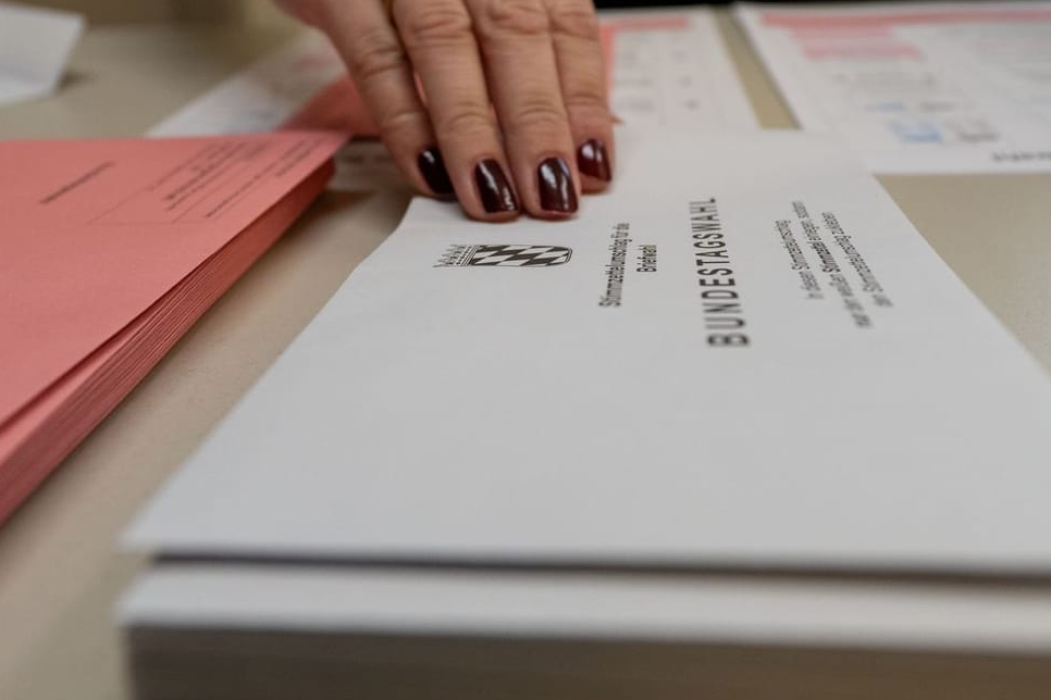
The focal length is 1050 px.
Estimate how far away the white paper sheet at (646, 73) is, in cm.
60.0
